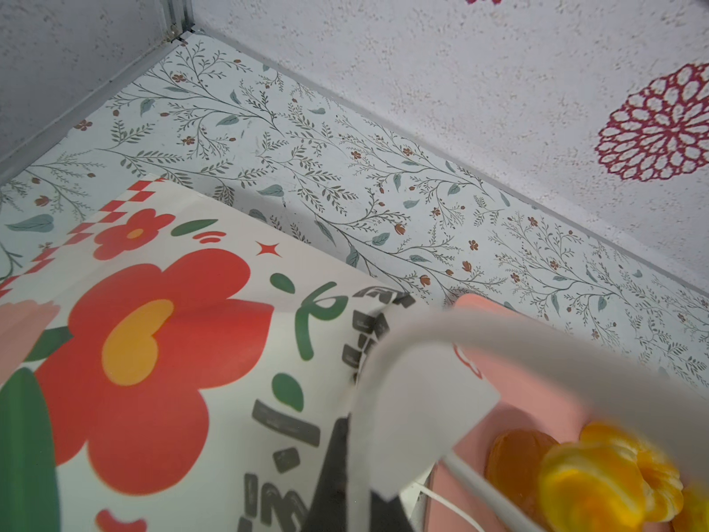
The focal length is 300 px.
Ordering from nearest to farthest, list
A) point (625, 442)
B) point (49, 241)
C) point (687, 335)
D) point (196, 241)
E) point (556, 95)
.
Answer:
point (196, 241) < point (49, 241) < point (625, 442) < point (556, 95) < point (687, 335)

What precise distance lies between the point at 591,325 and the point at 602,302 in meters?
0.056

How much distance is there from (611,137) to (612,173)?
67 millimetres

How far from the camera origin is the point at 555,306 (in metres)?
0.433

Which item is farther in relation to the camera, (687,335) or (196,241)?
(687,335)

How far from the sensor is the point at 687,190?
47.1 centimetres

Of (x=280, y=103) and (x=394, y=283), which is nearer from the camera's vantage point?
(x=394, y=283)

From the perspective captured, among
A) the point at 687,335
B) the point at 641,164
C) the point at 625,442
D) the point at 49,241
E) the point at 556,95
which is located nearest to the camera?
the point at 49,241

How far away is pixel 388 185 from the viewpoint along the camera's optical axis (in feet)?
1.432

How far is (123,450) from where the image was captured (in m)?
0.117

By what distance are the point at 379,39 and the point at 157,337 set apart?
0.471 meters

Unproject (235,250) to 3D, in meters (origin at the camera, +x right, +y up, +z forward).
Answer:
(-0.079, 0.010, 0.199)

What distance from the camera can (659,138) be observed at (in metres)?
0.429

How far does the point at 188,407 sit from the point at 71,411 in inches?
1.92

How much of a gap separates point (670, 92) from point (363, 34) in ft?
1.365

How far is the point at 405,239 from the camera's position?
1.323ft

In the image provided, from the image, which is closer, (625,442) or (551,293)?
(625,442)

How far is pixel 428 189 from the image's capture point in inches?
18.05

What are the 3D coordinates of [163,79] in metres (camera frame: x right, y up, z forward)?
(-0.256, 0.234, 0.398)

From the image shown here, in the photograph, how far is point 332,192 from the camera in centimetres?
40.1

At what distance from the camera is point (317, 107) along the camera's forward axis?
462 mm

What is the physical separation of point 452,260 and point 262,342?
32.7 centimetres

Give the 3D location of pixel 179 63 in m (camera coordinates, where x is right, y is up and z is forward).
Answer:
(-0.246, 0.267, 0.418)
